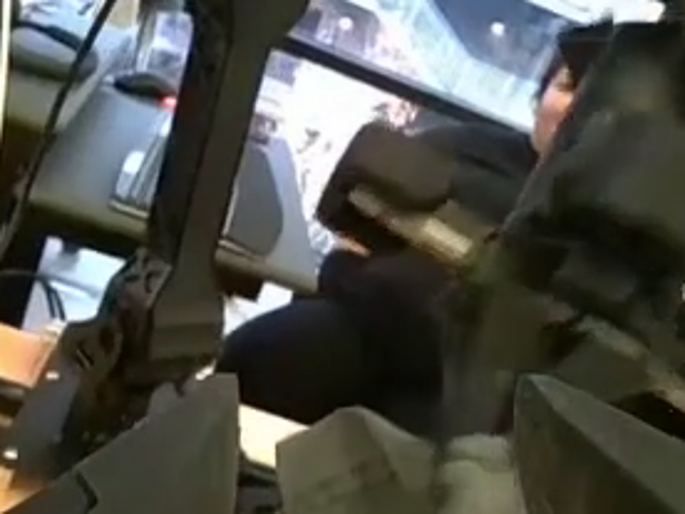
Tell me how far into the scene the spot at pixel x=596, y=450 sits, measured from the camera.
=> Around 8.3 centimeters
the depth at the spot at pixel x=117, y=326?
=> Around 52.6 centimeters
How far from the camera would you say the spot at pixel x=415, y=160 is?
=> Around 29.2 centimeters
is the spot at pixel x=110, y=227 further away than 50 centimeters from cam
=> Yep
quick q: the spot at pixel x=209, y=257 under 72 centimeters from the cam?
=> Yep
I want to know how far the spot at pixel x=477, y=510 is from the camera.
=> Around 26.1 centimeters
